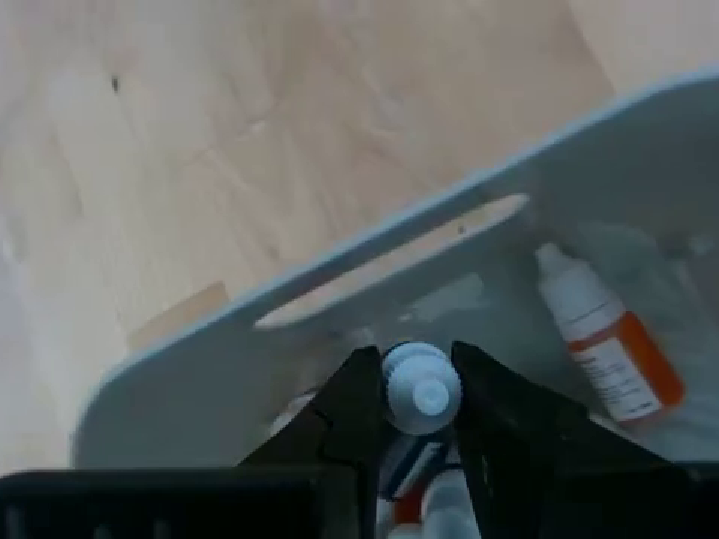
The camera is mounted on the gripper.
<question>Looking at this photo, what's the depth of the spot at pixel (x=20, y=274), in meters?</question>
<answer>Around 0.213 meters</answer>
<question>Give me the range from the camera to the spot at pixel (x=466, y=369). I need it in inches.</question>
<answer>Around 3.6 inches</answer>
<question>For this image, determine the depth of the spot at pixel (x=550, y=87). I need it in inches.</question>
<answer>Around 5.7 inches</answer>
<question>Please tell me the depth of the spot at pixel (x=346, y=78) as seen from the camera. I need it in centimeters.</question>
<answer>Around 16.6 centimeters</answer>
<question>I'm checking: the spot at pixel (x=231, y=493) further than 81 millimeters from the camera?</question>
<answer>No</answer>
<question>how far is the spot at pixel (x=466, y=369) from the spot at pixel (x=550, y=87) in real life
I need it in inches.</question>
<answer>Around 3.8 inches</answer>
